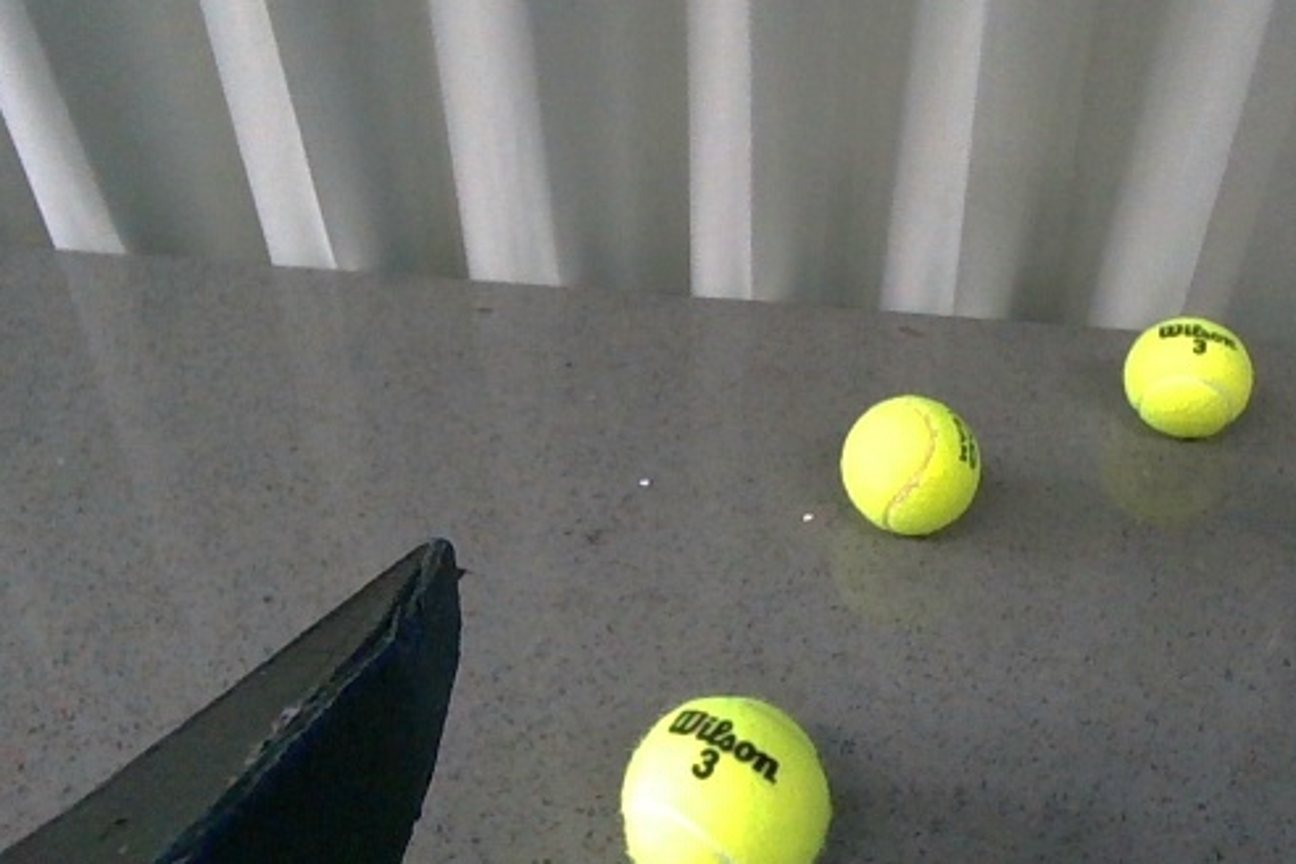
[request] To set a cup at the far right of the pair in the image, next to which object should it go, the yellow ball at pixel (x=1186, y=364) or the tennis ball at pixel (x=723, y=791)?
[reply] the yellow ball
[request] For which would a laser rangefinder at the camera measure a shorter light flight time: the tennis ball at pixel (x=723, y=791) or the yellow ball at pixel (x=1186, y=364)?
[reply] the tennis ball
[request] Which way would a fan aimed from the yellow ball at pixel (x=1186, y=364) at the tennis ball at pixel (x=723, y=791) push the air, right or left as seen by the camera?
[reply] left
